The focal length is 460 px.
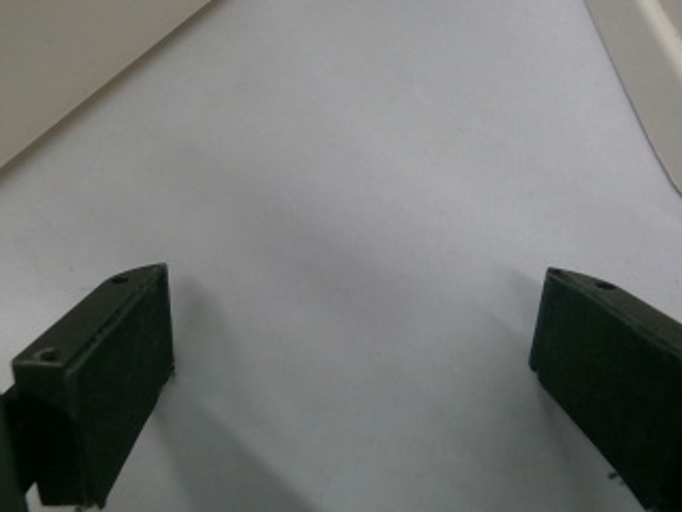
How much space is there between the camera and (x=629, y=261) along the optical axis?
0.127m

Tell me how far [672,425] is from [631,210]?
8.7 cm

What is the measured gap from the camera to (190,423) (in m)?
0.099

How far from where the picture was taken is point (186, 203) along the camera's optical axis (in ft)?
0.403

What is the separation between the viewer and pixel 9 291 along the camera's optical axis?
0.108 meters

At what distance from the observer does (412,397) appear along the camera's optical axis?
4.19 inches

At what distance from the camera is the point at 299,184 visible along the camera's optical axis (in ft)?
0.421

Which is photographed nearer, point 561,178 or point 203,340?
point 203,340

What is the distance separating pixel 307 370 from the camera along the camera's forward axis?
0.107m

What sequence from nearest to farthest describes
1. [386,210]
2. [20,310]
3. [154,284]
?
[154,284] < [20,310] < [386,210]

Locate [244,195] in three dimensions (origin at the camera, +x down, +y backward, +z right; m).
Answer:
(-0.017, -0.125, -0.027)

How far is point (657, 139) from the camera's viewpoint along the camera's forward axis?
146 millimetres

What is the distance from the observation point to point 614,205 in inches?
5.28

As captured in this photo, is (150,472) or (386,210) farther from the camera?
(386,210)

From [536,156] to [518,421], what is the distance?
7.8cm

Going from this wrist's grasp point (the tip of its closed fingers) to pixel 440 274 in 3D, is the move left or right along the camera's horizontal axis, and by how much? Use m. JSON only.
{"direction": "right", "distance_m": 0.025}

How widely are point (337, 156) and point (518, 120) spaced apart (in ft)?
0.188

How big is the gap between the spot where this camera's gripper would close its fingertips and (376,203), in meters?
0.027

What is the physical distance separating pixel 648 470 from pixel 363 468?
2.04 inches

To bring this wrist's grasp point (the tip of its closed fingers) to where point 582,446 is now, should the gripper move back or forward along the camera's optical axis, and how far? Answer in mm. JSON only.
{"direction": "back", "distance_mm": 23}

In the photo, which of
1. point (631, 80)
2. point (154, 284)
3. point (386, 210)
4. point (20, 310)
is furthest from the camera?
point (631, 80)

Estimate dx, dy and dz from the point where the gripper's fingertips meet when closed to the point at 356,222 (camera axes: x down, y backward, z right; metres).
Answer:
(-0.015, -0.012, 0.004)

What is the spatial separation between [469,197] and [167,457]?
0.100 metres

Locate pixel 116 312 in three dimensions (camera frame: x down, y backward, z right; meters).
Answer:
(0.009, -0.068, -0.034)

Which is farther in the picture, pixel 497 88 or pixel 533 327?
pixel 497 88

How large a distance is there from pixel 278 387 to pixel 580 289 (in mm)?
64

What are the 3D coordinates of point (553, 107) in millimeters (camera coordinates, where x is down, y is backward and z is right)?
(-46, -148, 65)
